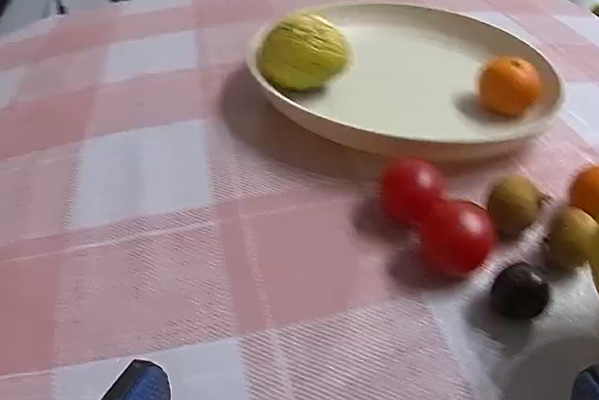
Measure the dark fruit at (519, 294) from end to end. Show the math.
Real size: about 2.6 cm
Edge pixels: (508, 317), (534, 266)
Size in pixels = sqrt((534 - 508)^2 + (317 - 266)^2) = 57 px
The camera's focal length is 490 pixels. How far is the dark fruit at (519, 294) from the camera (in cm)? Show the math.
Distance from the camera = focal length * real size / size in pixels = 490 * 2.6 / 57 = 22.4 cm
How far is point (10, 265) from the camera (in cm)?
21.1
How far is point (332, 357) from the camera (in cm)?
19.8
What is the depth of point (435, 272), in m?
0.236
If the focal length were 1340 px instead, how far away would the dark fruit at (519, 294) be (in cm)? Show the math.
Distance from the camera = focal length * real size / size in pixels = 1340 * 2.6 / 57 = 61.1 cm
